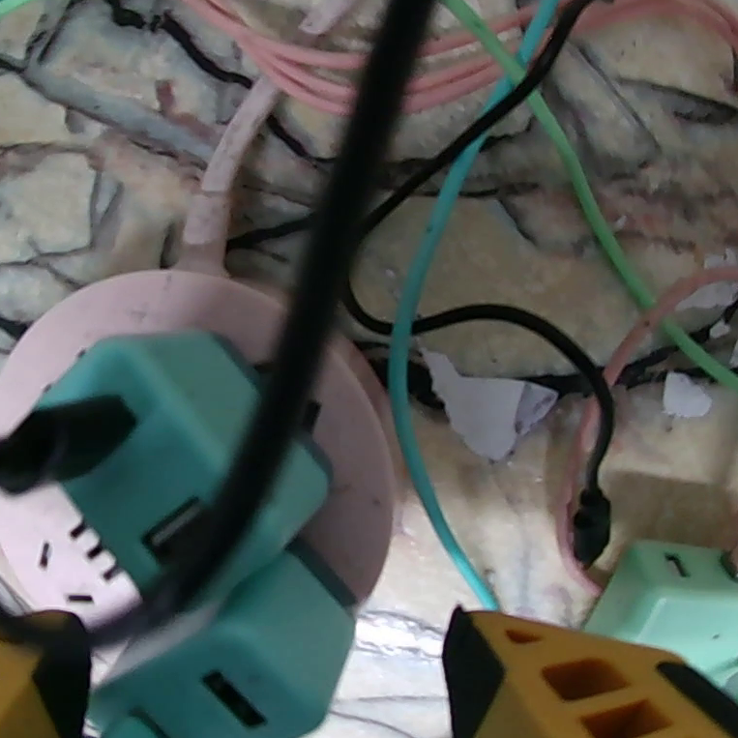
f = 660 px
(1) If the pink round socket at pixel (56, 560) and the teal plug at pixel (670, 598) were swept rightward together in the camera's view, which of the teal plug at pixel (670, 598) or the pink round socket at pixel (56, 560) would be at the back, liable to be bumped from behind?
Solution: The pink round socket.
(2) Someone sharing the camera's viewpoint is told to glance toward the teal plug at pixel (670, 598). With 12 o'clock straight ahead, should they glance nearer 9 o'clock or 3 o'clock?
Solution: 3 o'clock.
